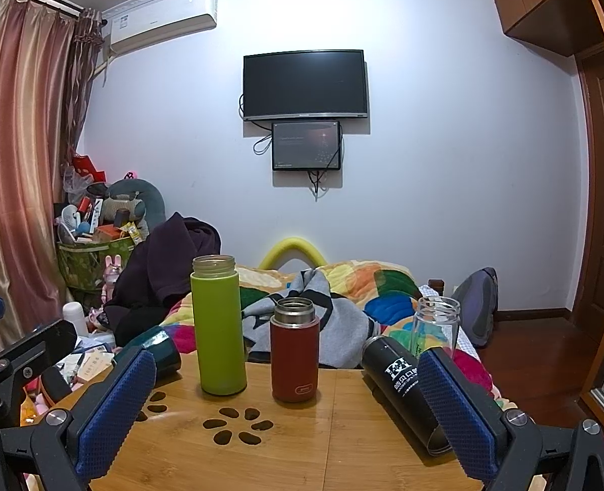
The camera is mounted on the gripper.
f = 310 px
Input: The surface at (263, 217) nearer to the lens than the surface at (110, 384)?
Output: no
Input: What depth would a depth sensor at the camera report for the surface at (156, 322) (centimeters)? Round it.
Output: roughly 82 cm
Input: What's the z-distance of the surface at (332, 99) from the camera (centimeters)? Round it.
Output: roughly 170 cm
